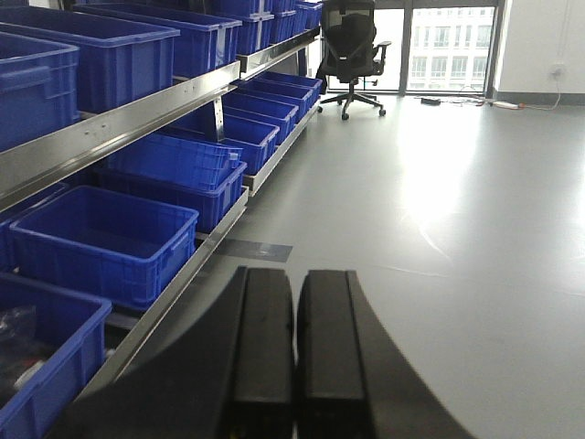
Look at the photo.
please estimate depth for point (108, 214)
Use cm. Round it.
Roughly 156 cm from the viewpoint.
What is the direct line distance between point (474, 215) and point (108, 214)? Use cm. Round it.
Roughly 161 cm.
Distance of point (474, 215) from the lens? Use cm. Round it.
Somewhere near 215 cm.
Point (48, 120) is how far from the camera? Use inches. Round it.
Estimated at 34 in.
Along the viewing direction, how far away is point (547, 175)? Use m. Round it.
The camera is 2.54 m from point (547, 175).
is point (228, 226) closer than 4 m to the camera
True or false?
True
